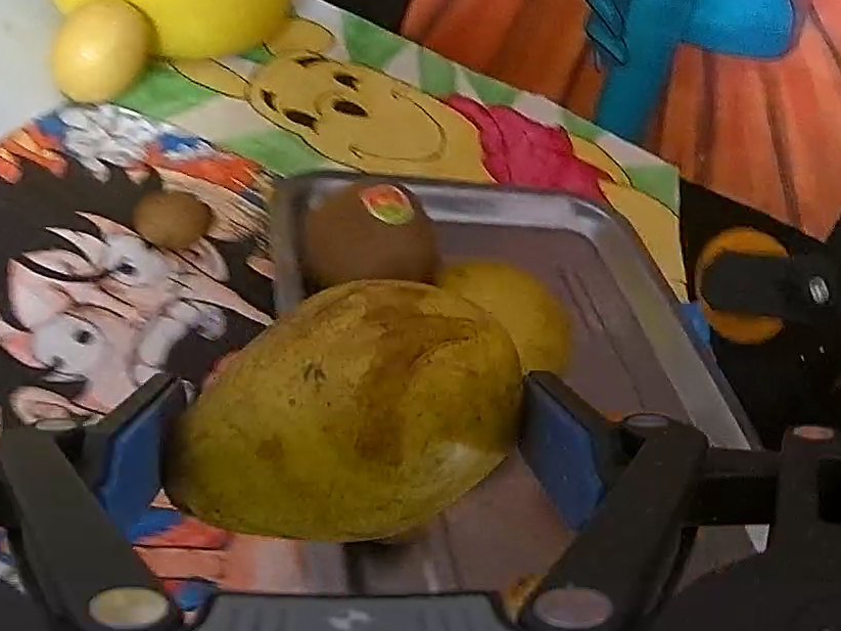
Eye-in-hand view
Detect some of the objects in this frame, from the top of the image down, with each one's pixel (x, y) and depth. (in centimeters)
small brown nut: [177, 221], 32.0 cm
brown kiwi: [368, 229], 31.3 cm
gray metal tray: [634, 351], 34.6 cm
yellow potato: [368, 410], 11.7 cm

